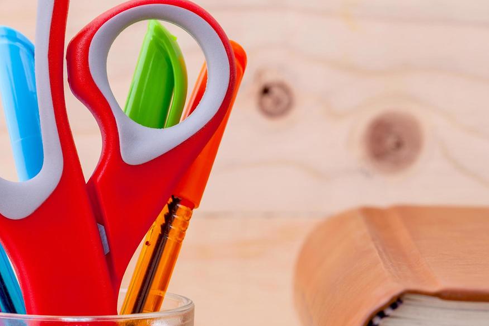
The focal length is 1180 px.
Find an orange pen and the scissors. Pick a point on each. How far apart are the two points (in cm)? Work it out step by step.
Orange pen: pixel (176, 211), depth ≈ 35.3 cm
Scissors: pixel (131, 161), depth ≈ 33.8 cm
Offset across the image ≈ 2.0 cm
Depth offset = 35.3 − 33.8 = 1.5 cm
Straight-line distance = √(offset across the image² + depth offset²) = √(2.0² + 1.5²) = 2.5 cm
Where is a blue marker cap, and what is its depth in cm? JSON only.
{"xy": [18, 97], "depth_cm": 34.5}
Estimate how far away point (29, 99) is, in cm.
34.5
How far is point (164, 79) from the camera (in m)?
0.350
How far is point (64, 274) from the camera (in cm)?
33.5
